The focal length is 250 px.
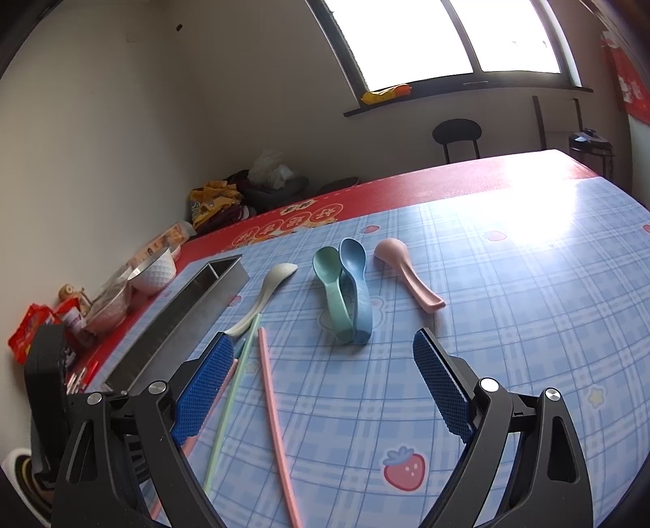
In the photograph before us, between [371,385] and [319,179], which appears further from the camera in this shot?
[319,179]

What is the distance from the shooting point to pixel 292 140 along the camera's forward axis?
121.6 cm

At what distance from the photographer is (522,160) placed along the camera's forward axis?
368mm

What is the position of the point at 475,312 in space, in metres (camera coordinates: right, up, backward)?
(0.125, -0.034, -0.172)

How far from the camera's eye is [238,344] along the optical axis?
10.15 inches

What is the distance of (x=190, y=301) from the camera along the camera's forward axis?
1.200 ft

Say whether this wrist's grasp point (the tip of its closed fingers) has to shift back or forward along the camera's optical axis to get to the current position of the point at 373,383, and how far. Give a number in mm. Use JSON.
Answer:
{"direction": "forward", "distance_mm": 35}

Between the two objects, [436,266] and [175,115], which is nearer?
[436,266]

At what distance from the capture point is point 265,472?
12.7 centimetres

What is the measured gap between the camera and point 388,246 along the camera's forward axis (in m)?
0.269

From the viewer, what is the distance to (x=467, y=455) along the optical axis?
0.042 meters

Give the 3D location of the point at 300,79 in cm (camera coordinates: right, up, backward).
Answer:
(-10.5, 97.6, -101.3)

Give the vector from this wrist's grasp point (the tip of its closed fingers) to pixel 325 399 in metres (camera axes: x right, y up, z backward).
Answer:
(0.002, -0.058, -0.038)

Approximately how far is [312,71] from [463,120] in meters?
0.773

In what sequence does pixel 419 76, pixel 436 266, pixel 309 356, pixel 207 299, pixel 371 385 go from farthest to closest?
pixel 419 76 → pixel 207 299 → pixel 436 266 → pixel 309 356 → pixel 371 385

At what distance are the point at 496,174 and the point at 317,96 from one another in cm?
104.1

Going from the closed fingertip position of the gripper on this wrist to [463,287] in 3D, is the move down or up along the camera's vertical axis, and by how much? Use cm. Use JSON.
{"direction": "up", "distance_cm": 2.1}

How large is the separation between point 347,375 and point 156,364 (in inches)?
8.38

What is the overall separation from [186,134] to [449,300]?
4.734ft

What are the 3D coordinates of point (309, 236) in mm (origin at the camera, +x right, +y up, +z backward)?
(-18, 56, -426)

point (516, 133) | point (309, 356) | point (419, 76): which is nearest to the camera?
point (309, 356)

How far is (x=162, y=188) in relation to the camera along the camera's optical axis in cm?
95.4

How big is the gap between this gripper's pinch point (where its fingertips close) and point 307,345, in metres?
0.098

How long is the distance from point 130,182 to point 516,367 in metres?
1.239

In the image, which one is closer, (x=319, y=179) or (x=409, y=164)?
(x=409, y=164)

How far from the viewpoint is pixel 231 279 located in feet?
1.138

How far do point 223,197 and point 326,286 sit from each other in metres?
0.995
